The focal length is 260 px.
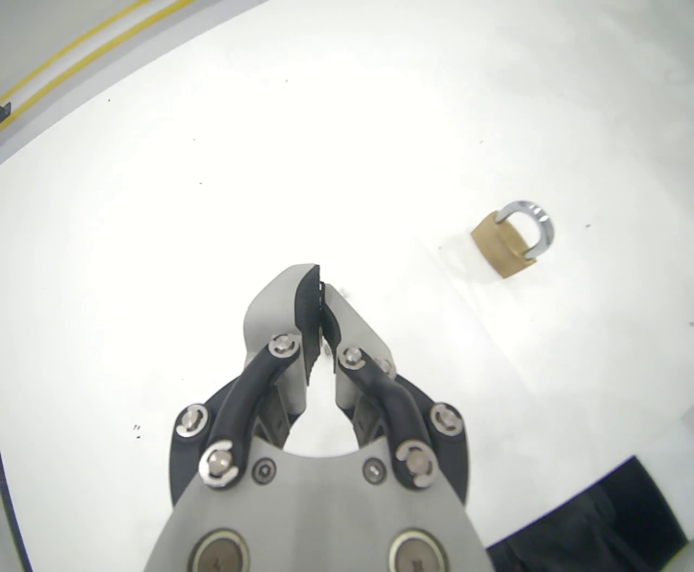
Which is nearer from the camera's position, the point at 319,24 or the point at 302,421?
the point at 302,421

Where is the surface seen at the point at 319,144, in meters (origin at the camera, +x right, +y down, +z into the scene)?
(-0.008, -0.139, 0.247)

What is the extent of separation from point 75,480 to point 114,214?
9.88 inches

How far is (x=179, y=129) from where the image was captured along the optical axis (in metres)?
0.274

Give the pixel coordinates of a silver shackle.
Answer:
(534, 227)

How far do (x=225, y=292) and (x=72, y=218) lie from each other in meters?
0.210

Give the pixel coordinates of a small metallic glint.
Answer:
(328, 350)

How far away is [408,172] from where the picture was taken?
229mm

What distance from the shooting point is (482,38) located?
0.837ft

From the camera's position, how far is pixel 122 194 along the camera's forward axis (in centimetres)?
26.3

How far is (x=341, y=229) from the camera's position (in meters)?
0.224

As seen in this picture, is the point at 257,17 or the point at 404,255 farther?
the point at 257,17

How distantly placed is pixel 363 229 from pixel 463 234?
82 millimetres

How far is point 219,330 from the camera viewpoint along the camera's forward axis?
8.55 inches

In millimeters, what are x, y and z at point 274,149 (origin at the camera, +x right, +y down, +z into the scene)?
(-53, -137, 252)

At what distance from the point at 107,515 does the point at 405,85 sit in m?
0.474

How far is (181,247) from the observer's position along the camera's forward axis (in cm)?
24.0

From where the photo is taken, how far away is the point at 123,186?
26.5 centimetres
